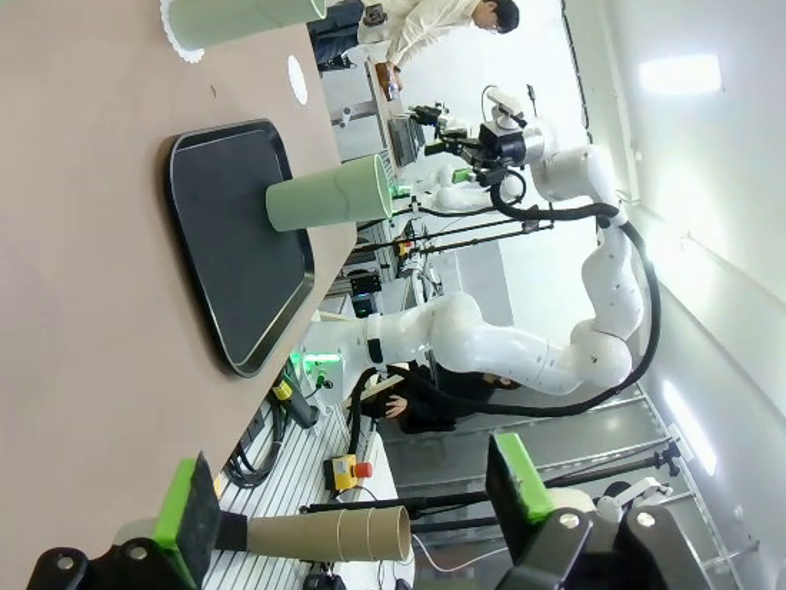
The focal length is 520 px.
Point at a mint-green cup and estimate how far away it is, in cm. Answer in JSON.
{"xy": [349, 192], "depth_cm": 64.4}
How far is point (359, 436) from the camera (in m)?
1.337
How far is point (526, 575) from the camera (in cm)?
7.4
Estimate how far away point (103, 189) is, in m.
0.368
